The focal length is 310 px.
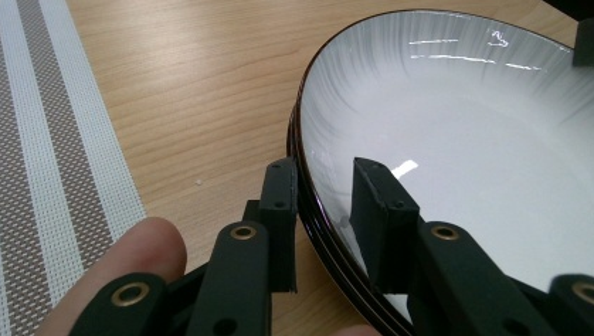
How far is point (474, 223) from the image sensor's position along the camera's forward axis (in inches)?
5.61

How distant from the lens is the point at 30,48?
170mm

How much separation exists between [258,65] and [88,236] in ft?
0.437

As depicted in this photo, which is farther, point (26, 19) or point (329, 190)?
point (26, 19)

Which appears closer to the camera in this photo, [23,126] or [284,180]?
[284,180]

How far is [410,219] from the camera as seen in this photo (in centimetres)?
7.1

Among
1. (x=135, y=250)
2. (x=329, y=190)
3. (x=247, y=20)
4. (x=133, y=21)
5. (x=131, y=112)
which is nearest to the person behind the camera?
(x=135, y=250)

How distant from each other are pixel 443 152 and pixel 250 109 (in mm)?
111

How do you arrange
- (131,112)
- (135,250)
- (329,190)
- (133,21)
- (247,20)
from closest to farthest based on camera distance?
(135,250) < (329,190) < (131,112) < (133,21) < (247,20)

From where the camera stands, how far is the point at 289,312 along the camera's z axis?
0.382 ft

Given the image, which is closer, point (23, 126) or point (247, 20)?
point (23, 126)

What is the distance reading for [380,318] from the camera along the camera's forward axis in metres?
0.077

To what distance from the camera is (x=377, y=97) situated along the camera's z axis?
0.179 metres

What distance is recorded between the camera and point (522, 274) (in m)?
0.125

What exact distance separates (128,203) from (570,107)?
24.3 cm

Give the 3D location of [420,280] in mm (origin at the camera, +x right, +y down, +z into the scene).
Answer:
(27, 25, 67)

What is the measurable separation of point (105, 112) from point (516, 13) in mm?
403

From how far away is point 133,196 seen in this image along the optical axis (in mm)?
132

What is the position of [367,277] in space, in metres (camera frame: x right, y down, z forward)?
(0.019, 0.029, 0.081)

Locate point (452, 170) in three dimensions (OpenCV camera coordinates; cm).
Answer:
(8.5, 0.1, 16.6)

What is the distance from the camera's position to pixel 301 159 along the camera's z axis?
0.099 metres

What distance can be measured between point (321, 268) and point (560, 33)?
1.227ft

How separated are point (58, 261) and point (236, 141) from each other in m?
0.088
